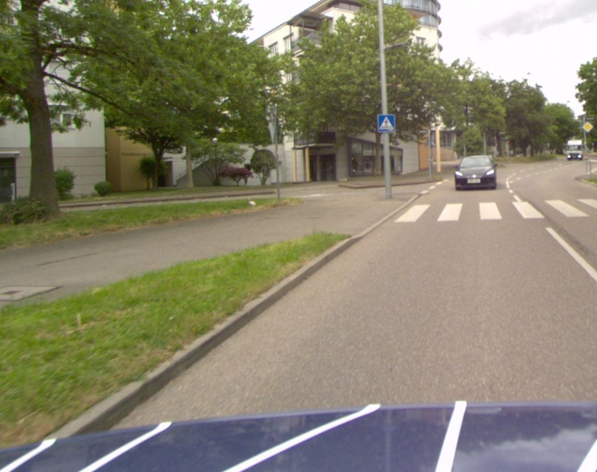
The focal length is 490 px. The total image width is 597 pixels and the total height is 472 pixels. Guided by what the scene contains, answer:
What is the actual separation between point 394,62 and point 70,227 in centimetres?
2500

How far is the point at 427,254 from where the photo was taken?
26.5 ft

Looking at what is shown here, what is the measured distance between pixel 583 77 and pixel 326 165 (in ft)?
105

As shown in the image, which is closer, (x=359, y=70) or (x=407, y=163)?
(x=359, y=70)

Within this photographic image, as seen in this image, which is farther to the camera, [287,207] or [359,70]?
[359,70]

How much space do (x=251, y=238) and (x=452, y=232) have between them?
13.4 feet

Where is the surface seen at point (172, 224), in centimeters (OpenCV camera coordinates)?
(-274, -35, 1345)

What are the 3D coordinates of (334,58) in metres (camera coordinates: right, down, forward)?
(2.80, -14.18, 39.63)

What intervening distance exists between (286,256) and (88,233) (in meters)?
6.07

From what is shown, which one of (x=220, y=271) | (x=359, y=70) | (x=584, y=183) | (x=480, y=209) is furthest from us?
(x=359, y=70)

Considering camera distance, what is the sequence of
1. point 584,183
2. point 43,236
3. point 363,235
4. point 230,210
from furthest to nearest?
point 584,183
point 230,210
point 43,236
point 363,235

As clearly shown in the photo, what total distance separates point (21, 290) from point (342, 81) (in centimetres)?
2808

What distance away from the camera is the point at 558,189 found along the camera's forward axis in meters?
17.7

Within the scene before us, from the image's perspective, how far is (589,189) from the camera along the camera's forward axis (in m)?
16.8

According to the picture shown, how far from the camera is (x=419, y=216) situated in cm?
1300

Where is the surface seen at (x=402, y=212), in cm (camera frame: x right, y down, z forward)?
(294, -60, 1399)

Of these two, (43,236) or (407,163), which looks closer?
(43,236)

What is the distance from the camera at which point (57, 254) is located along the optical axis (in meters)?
10.7

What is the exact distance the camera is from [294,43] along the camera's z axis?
43358mm

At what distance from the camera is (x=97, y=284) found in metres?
7.98

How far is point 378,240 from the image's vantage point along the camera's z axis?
9845 mm

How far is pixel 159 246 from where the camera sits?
35.2 ft

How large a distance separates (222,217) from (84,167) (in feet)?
78.5
